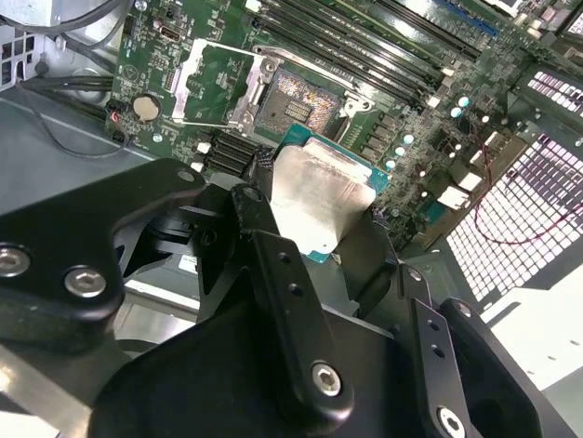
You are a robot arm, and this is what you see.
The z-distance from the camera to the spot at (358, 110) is 0.298 m.
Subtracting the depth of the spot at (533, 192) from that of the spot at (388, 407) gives -0.189 m.
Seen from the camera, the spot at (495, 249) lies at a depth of 0.272 m.
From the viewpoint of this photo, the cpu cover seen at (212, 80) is 0.288 m away.
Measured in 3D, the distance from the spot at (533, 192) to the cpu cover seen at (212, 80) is 0.251 m.
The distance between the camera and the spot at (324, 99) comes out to 0.292 m.
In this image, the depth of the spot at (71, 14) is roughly 0.275 m.
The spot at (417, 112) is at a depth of 0.290 m.
